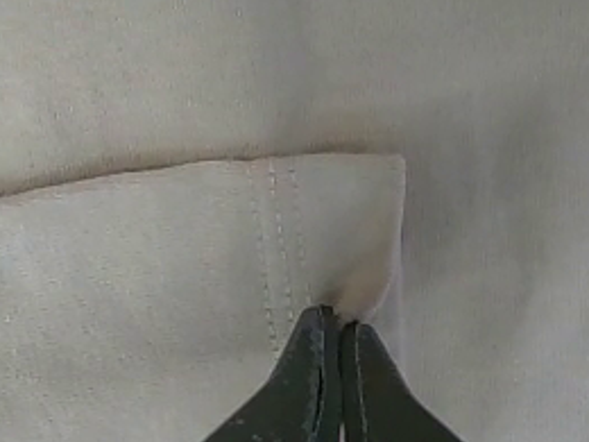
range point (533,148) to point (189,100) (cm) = 5.9
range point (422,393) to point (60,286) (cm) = 6.7
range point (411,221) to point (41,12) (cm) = 6.8
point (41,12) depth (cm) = 13.0
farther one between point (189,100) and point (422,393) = point (422,393)
